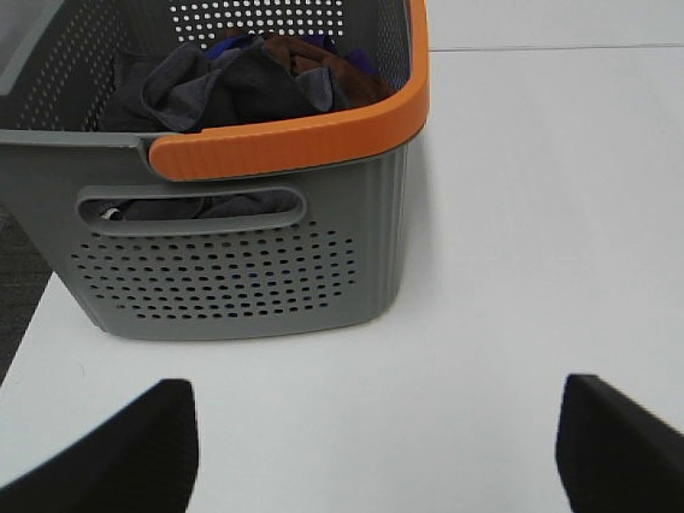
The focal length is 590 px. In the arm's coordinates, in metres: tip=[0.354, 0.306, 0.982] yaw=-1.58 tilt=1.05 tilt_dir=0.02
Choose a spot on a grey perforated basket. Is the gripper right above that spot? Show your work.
Grey perforated basket: pixel (235, 277)
Spot straight below the gripper: below the picture
Error right in the picture ≈ -0.093 m
Error up in the picture ≈ 0.177 m
Picture right, in the arm's axes = (cos(yaw), sin(yaw)) = (cos(-1.58), sin(-1.58)) = (-0.009, -1.000)
Picture up, in the arm's axes = (-sin(yaw), cos(yaw)) = (1.000, -0.009)
Move = error right * picture right + error up * picture up = -0.093 * (-0.009, -1.000) + 0.177 * (1.000, -0.009) = (0.178, 0.091) m
Target = tip + move = (0.354, 0.306) + (0.178, 0.091) = (0.532, 0.397) m
Length of the move = sqrt(0.178^2 + 0.091^2) = 0.200 m
Lined up (within 0.02 m)? 0.200 >= 0.02, so no
